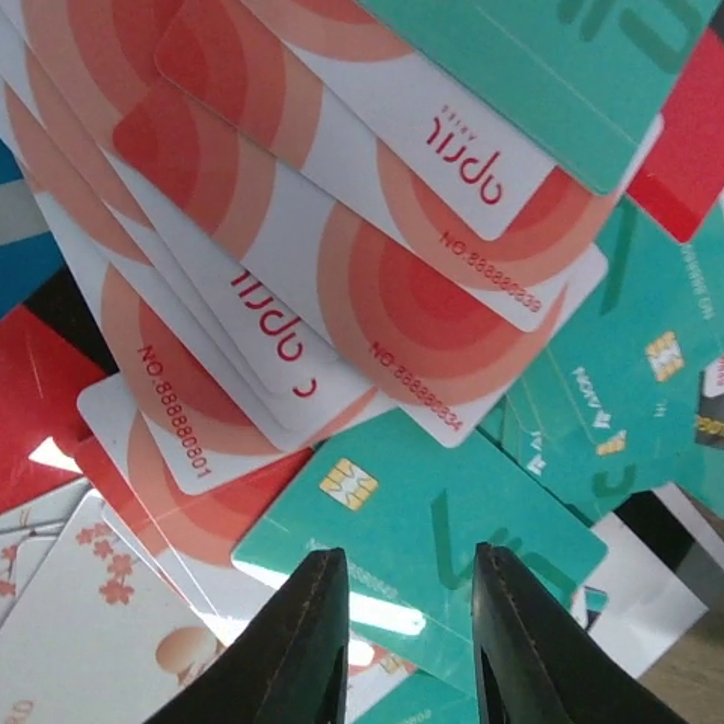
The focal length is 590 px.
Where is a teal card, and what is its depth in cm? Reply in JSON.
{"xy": [383, 493], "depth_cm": 13.0}
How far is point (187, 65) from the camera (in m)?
0.093
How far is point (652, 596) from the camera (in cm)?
18.7
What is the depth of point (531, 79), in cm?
11.1
